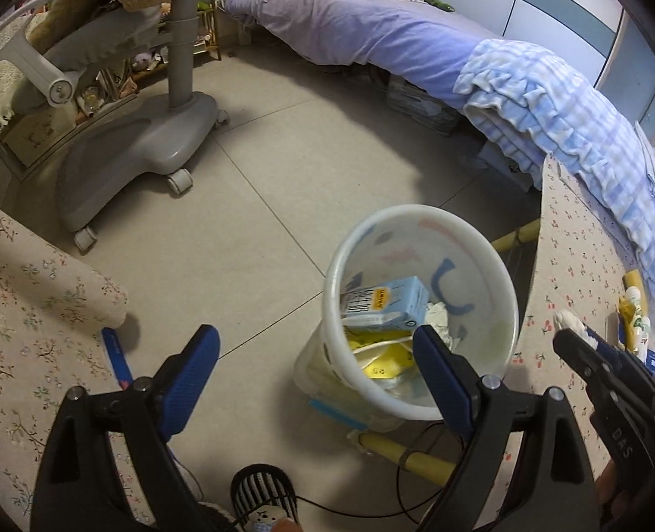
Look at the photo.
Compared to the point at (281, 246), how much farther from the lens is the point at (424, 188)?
121 millimeters
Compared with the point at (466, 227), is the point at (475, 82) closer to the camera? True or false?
false
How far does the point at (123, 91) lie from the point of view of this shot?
771 millimeters
